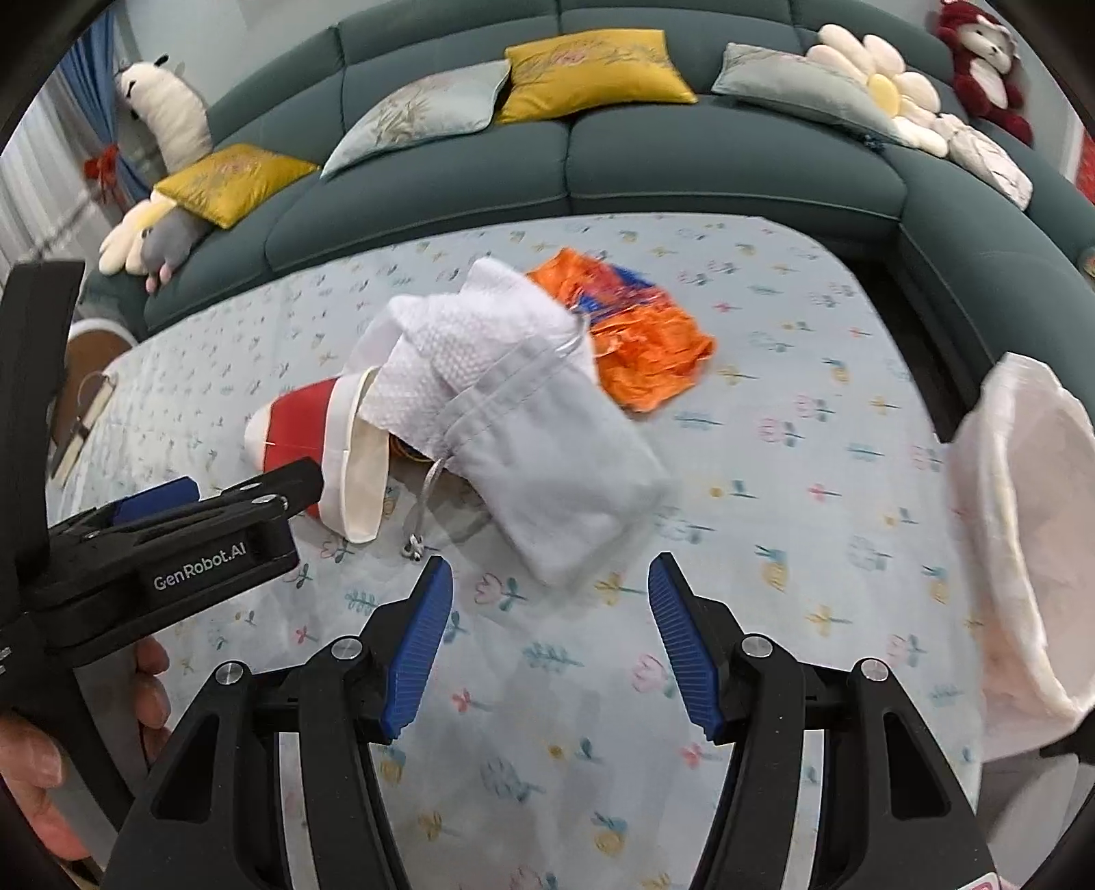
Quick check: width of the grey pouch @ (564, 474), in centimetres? Something like 9.4 centimetres.
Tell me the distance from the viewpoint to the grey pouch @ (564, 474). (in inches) That's 6.8 inches.
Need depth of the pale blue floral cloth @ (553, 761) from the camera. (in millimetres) The depth is 139 millimetres.
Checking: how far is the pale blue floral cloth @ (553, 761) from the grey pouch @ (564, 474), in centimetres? roughly 12.0 centimetres
